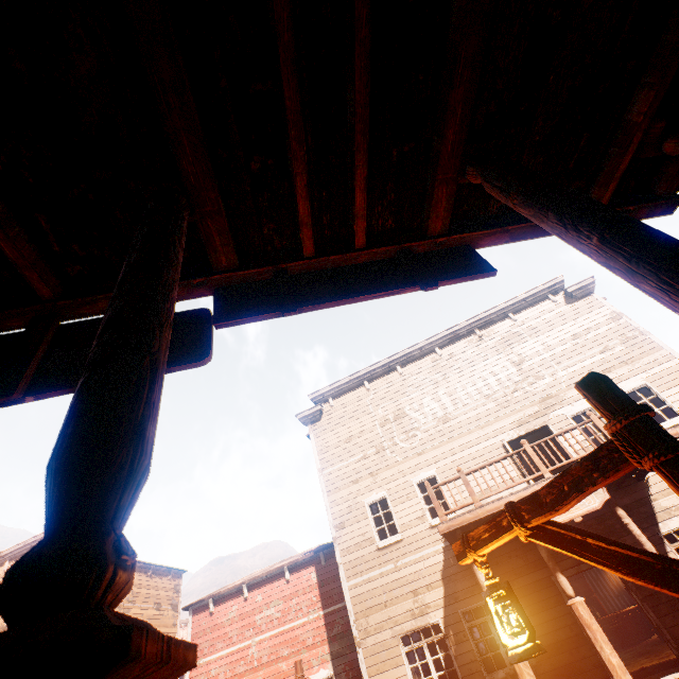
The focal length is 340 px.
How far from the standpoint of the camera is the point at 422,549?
1136 cm

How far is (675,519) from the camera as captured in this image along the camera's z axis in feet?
31.4

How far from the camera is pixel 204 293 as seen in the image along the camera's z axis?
2387 mm

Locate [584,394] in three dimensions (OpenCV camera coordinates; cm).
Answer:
(146, 33, 203)

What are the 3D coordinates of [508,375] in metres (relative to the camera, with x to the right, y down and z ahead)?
(6.97, 1.46, 13.98)

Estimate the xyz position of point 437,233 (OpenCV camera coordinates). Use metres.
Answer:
(0.75, -0.81, 2.60)

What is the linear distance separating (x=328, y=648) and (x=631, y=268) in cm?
1686

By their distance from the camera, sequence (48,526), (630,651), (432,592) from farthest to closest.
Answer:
(630,651) → (432,592) → (48,526)

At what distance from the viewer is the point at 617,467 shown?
1.82 m

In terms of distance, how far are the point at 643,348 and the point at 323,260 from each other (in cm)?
1538

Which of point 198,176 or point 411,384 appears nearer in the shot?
point 198,176

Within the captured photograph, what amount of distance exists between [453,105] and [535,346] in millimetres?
14535

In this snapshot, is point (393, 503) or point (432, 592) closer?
point (432, 592)

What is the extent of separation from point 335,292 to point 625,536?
1260cm

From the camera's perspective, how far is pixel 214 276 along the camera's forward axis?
2320 mm

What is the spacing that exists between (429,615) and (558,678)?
3293 millimetres

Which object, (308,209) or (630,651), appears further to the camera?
(630,651)

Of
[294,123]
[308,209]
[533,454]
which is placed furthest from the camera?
[533,454]

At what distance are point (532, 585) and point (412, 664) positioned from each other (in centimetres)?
417

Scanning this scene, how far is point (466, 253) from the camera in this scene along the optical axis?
8.38ft

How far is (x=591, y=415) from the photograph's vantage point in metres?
9.11

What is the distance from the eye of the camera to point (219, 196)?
6.68 ft

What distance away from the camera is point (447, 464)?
12719 millimetres
